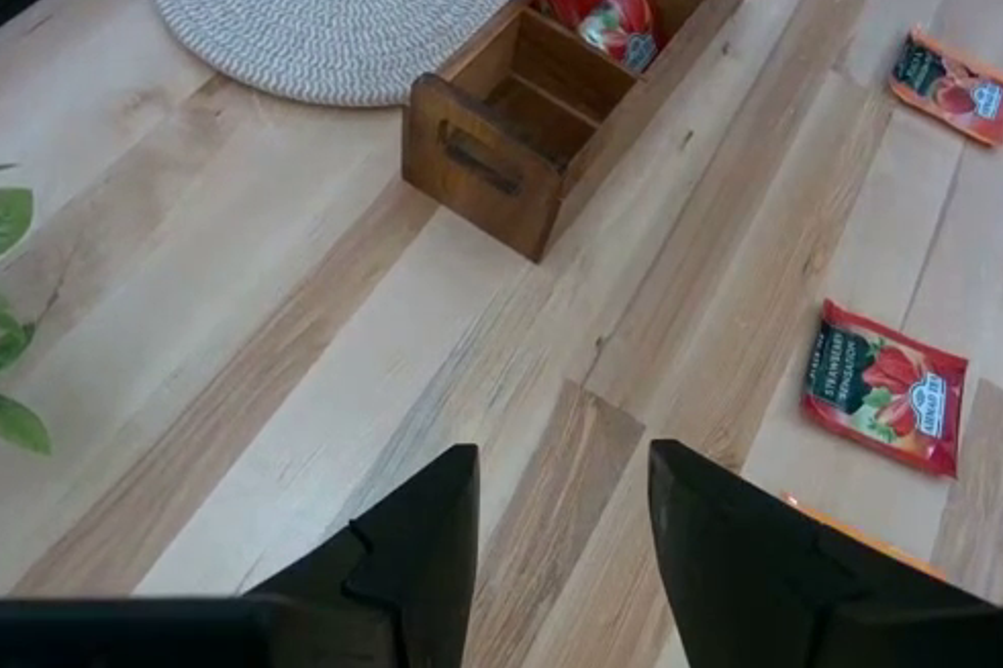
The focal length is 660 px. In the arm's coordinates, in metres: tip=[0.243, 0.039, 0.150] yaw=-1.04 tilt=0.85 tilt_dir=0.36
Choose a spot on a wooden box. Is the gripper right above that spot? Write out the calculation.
Wooden box: pixel (501, 180)
Where the gripper would land: (459, 603)
Error right in the picture ≈ 0.006 m
Error up in the picture ≈ 0.160 m
Picture right, in the arm's axes = (cos(yaw), sin(yaw)) = (cos(-1.04), sin(-1.04)) = (0.506, -0.862)
Picture up, in the arm's axes = (-sin(yaw), cos(yaw)) = (0.862, 0.506)
Move = error right * picture right + error up * picture up = 0.006 * (0.506, -0.862) + 0.160 * (0.862, 0.506) = (0.141, 0.076) m
Target = tip + move = (0.243, 0.039) + (0.141, 0.076) = (0.384, 0.115) m
Length of the move = sqrt(0.141^2 + 0.076^2) = 0.160 m
Lined up (within 0.02 m)? 0.160 >= 0.02, so no
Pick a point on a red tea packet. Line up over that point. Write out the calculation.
Red tea packet: pixel (883, 383)
Where the gripper would land: (459, 603)
Error right in the picture ≈ 0.191 m
Error up in the picture ≈ 0.098 m
Picture right, in the arm's axes = (cos(yaw), sin(yaw)) = (cos(-1.04), sin(-1.04)) = (0.506, -0.862)
Picture up, in the arm's axes = (-sin(yaw), cos(yaw)) = (0.862, 0.506)
Move = error right * picture right + error up * picture up = 0.191 * (0.506, -0.862) + 0.098 * (0.862, 0.506) = (0.181, -0.115) m
Target = tip + move = (0.243, 0.039) + (0.181, -0.115) = (0.424, -0.076) m
Length of the move = sqrt(0.181^2 + (-0.115)^2) = 0.214 m
Lined up to begin with (within 0.02 m)? 0.214 >= 0.02, so no
